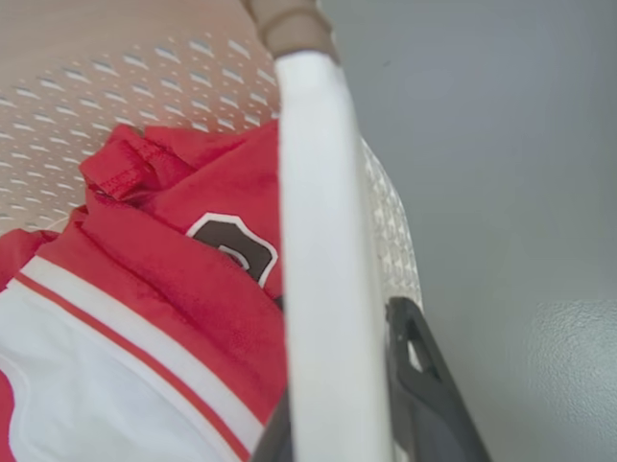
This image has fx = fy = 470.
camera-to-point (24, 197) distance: 221 mm
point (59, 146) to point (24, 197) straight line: 41 mm
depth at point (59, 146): 198 mm
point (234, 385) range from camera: 148 mm
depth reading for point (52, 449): 166 mm
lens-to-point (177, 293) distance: 163 mm
